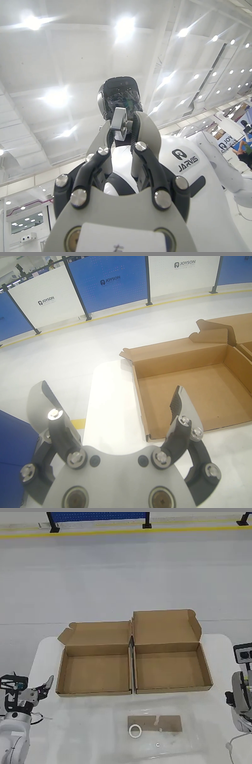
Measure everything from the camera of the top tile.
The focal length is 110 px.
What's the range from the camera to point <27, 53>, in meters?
2.291 meters.

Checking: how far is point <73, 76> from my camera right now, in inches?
115.5 inches.

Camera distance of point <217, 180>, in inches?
12.1 inches.

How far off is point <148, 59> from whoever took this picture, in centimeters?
332.5 centimeters.

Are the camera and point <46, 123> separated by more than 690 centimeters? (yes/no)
No.

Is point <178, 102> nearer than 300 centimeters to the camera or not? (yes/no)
No.

